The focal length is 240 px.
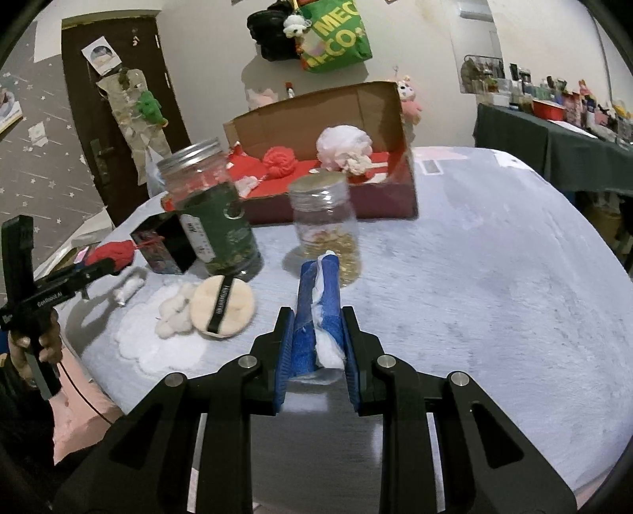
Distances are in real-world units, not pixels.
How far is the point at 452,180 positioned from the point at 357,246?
0.20 meters

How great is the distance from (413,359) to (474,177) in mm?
282

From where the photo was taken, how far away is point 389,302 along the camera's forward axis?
0.516ft

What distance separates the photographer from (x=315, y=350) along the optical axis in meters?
0.09

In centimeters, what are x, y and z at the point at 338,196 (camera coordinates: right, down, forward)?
(1.5, -3.5, 15.0)

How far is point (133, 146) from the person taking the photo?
1.01 m

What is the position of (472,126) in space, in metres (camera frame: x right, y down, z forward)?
(0.848, -0.673, 0.979)

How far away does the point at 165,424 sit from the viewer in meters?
0.04

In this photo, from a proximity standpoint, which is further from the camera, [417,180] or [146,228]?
[417,180]

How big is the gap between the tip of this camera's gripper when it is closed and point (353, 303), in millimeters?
44

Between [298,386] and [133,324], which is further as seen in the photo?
[133,324]

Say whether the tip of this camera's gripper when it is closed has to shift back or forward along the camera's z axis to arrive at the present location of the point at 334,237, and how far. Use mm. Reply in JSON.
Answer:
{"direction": "forward", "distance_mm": 32}

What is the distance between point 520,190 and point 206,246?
0.36 m

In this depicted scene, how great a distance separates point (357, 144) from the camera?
35.6 cm

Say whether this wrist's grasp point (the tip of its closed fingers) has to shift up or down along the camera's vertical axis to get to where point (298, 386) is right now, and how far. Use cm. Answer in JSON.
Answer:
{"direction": "down", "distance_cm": 4.0}

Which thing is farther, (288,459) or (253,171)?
(253,171)

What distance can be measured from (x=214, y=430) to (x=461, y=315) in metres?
0.15

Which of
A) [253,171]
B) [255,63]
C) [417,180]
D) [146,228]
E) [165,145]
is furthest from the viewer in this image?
[165,145]

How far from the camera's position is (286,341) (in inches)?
3.40

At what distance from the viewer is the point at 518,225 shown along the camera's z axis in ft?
0.59

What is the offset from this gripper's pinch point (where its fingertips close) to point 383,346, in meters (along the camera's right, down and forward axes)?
(0.039, 0.019, 0.002)

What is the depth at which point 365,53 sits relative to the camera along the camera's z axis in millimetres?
818

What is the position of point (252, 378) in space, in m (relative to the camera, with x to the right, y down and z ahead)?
(-0.020, 0.040, 0.068)

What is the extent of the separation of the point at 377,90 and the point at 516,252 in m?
0.36

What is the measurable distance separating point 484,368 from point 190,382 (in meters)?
0.14

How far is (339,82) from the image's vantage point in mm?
1056

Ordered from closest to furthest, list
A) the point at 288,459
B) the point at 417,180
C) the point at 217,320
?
the point at 288,459 < the point at 217,320 < the point at 417,180
